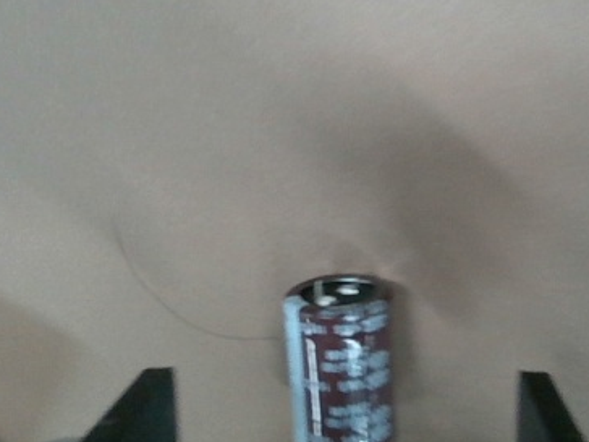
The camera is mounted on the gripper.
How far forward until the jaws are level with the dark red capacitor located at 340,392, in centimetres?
0.5 centimetres
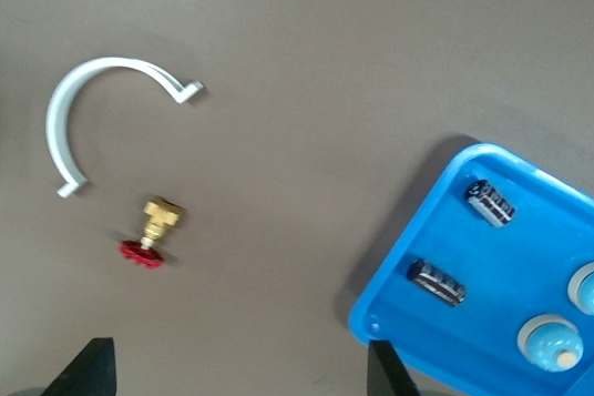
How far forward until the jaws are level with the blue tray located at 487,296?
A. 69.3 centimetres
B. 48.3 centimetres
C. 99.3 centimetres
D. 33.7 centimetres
D
